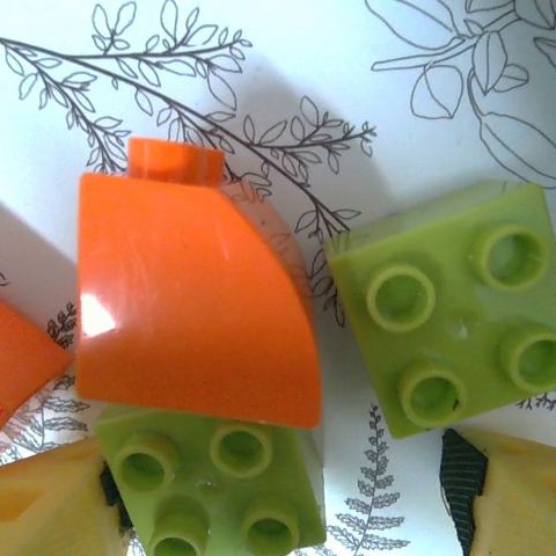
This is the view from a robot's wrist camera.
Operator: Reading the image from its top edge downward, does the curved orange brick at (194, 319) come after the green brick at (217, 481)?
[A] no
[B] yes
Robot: [A] no
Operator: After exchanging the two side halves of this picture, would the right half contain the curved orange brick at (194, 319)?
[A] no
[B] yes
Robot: [B] yes
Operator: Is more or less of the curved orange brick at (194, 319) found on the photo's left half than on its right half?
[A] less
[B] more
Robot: [B] more
